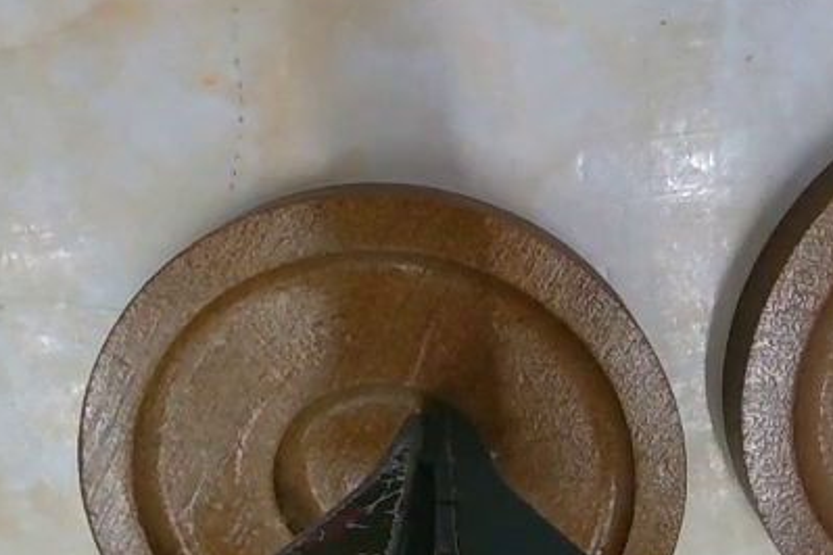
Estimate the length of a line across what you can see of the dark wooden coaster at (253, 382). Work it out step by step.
True size ≈ 10.1 cm
Opposite edges: (88, 388), (662, 375)
Apparent size = sqrt((662 - 88)^2 + (388 - 375)^2) = 574 px
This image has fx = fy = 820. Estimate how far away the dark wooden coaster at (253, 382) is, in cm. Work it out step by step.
Distance = focal length * true size / apparent size = 820 * 10.1 / 574 = 14.4 cm
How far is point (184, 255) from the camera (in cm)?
13.8
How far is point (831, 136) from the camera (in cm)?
13.6
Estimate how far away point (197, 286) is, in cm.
13.9
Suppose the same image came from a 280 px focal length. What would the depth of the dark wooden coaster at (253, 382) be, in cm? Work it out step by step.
Distance = focal length * true size / apparent size = 280 * 10.1 / 574 = 4.9 cm
